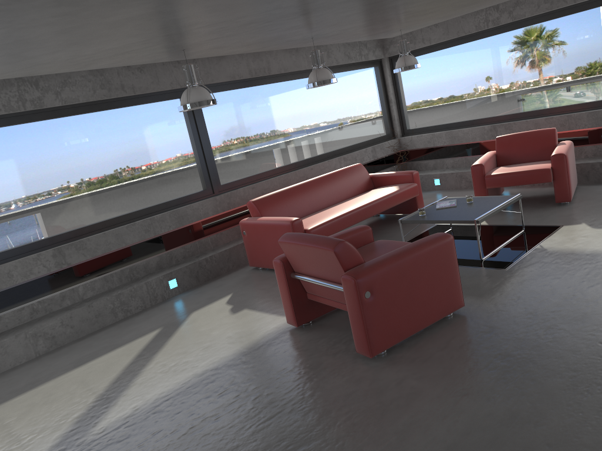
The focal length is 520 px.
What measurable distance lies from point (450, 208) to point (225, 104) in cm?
351

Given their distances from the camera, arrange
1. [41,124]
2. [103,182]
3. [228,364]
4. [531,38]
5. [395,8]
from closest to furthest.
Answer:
[228,364]
[395,8]
[41,124]
[103,182]
[531,38]

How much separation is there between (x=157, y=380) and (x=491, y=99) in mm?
6993

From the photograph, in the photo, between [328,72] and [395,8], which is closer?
[395,8]

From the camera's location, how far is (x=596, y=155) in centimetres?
755

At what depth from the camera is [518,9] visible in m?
7.71

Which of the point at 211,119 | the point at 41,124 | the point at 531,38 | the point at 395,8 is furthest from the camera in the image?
the point at 531,38

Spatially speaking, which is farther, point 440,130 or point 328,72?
point 440,130

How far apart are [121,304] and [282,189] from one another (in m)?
2.50

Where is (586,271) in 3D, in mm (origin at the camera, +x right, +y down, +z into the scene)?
(2446, 395, 4468)

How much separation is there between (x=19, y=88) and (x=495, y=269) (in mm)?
5187

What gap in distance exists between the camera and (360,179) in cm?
787

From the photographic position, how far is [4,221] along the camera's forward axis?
18.2 feet

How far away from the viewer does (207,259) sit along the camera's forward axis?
22.0 ft

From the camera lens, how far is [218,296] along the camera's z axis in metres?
6.00

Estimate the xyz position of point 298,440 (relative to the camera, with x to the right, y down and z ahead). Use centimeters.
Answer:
(-1, 125, 303)

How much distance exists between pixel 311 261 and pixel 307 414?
122 centimetres

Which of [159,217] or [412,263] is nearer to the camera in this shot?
[412,263]

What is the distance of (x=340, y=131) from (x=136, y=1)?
6241 mm

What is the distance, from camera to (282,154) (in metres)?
8.15

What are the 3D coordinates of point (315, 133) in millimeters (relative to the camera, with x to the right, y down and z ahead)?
(248, -1524, 8636)

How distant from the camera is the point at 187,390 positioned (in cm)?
393

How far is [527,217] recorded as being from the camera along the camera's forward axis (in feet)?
21.0
